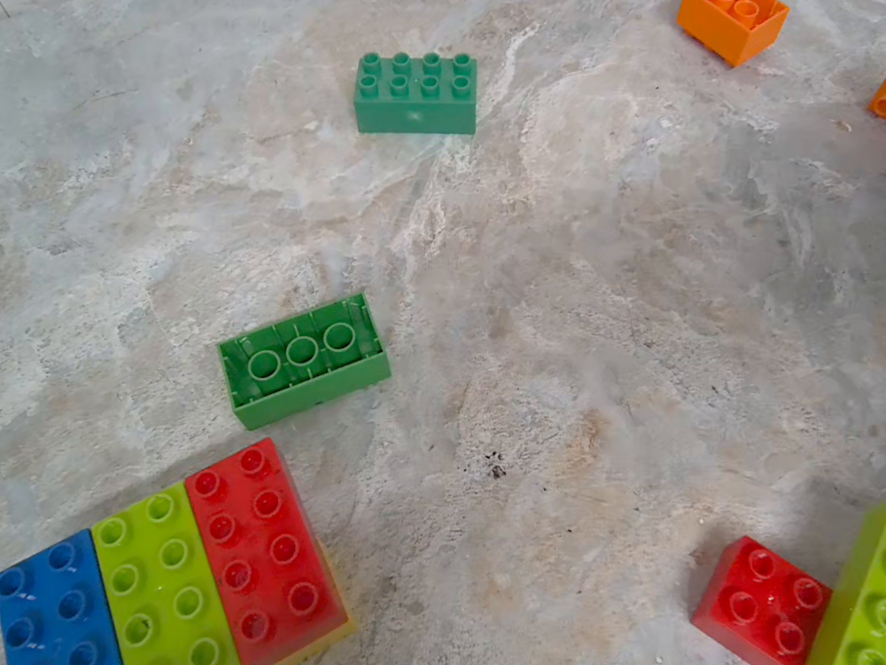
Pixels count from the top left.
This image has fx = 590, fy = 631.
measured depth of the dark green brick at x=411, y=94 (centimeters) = 30.1
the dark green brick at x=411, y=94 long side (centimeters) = 6.0
